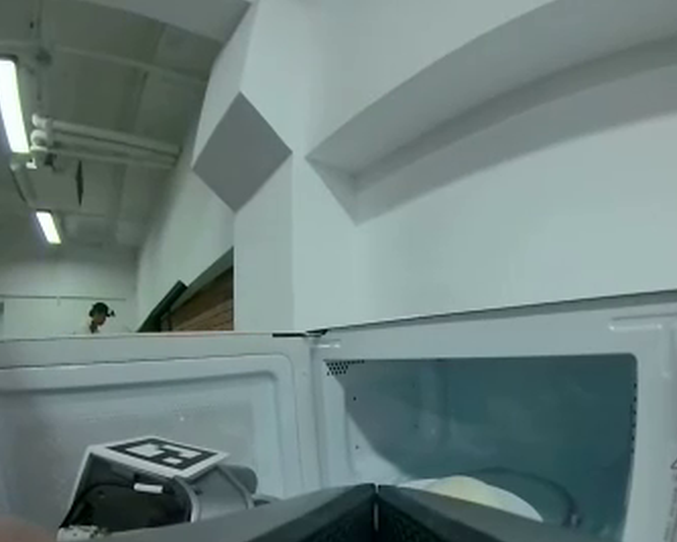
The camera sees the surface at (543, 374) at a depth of 36 centimeters.
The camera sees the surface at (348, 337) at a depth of 30 centimeters.
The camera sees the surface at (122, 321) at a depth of 410 centimeters.
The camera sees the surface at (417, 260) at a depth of 68 centimeters.
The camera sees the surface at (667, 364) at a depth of 10 centimeters.
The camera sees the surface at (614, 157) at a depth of 38 centimeters.
